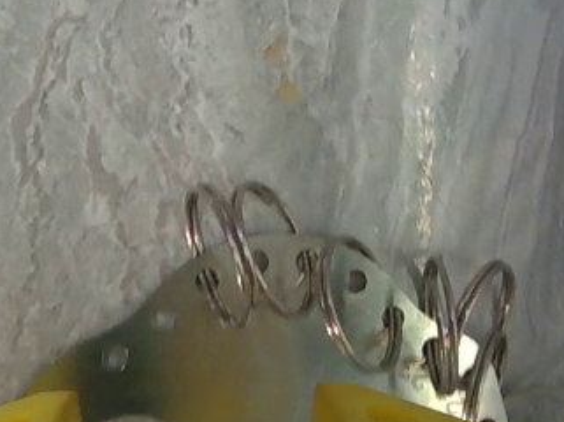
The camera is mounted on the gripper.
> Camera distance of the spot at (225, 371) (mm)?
about 119 mm
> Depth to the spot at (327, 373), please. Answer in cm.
about 12.5 cm
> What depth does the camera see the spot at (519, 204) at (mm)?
about 136 mm
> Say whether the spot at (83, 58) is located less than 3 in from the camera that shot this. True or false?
false
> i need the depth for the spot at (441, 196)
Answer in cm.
about 13.1 cm
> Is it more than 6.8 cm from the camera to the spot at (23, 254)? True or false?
true
